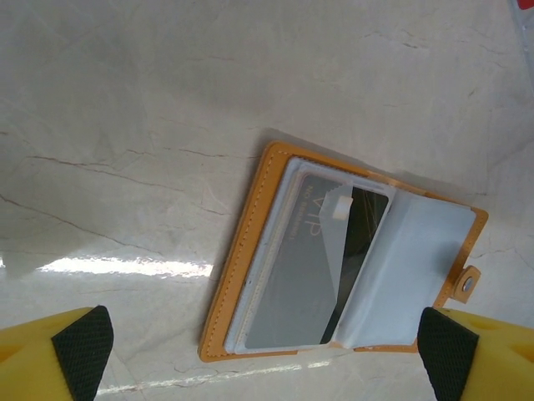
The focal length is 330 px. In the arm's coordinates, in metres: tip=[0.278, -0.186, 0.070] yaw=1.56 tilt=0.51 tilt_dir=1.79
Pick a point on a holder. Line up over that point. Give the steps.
Holder: at (250, 251)
Going straight down, the gripper lands at: (203, 249)
Gap right in the picture ~ 0.019 m
Gap up in the picture ~ -0.003 m
Picture right, in the arm's axes = (cos(yaw), sin(yaw)) = (cos(1.56), sin(1.56)) = (0.011, 1.000)
Picture up, in the arm's axes = (-sin(yaw), cos(yaw)) = (-1.000, 0.011)
Move = gap right * picture right + gap up * picture up = 0.019 * (0.011, 1.000) + (-0.003) * (-1.000, 0.011) = (0.003, 0.019) m
New position = tip + move = (0.278, -0.186) + (0.003, 0.019) = (0.281, -0.167) m
Length of the move = sqrt(0.003**2 + 0.019**2) = 0.019 m
Lined up before the move (within 0.02 m)? 0.019 < 0.02, so yes
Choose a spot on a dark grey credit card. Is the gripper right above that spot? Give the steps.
Dark grey credit card: at (293, 284)
Going straight down, the gripper lands at: (203, 249)
Gap right in the picture ~ 0.038 m
Gap up in the picture ~ -0.023 m
Picture right, in the arm's axes = (cos(yaw), sin(yaw)) = (cos(1.56), sin(1.56)) = (0.011, 1.000)
Picture up, in the arm's axes = (-sin(yaw), cos(yaw)) = (-1.000, 0.011)
Move = gap right * picture right + gap up * picture up = 0.038 * (0.011, 1.000) + (-0.023) * (-1.000, 0.011) = (0.023, 0.038) m
New position = tip + move = (0.278, -0.186) + (0.023, 0.038) = (0.301, -0.148) m
Length of the move = sqrt(0.023**2 + 0.038**2) = 0.044 m
Lined up (within 0.02 m)? 0.044 >= 0.02, so no
